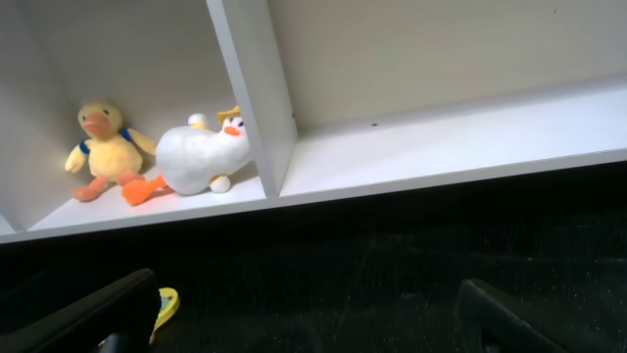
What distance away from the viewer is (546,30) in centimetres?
41.1

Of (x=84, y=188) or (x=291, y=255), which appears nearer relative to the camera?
(x=291, y=255)

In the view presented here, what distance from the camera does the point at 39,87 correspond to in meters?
0.410

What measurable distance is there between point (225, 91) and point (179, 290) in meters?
0.260

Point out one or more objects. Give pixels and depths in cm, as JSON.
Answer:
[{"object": "yellow duck", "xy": [98, 142], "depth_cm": 42.4}, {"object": "divider", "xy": [249, 89], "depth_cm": 27.8}, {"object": "goose", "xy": [201, 157], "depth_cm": 33.5}]

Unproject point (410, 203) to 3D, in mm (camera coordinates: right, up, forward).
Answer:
(126, -30, 405)

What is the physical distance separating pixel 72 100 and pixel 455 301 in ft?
1.774

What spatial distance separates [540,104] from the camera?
390 mm

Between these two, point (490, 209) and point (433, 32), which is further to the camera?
point (433, 32)

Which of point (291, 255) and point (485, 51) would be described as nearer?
point (291, 255)

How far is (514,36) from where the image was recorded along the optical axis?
416 mm

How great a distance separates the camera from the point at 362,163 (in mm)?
347

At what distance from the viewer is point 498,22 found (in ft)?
1.341

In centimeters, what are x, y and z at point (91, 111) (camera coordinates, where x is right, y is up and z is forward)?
(-28.8, 8.9, 41.7)

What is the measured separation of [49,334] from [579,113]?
46.1 centimetres

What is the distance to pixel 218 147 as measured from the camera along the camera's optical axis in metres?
0.335

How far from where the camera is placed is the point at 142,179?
0.407m

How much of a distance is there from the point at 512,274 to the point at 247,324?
0.248m
